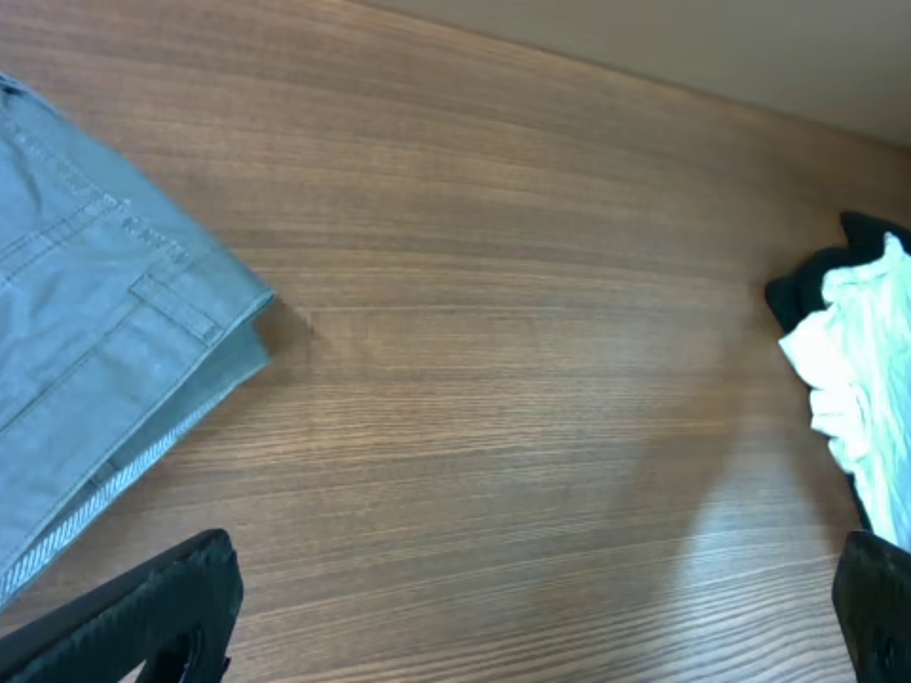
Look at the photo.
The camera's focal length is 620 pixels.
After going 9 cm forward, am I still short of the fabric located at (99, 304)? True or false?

true

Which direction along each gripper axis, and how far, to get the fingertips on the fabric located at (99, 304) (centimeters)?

left 21.4 cm, down 4.1 cm and forward 20.2 cm

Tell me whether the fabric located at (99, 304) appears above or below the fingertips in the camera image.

above

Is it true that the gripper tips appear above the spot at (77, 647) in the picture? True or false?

true

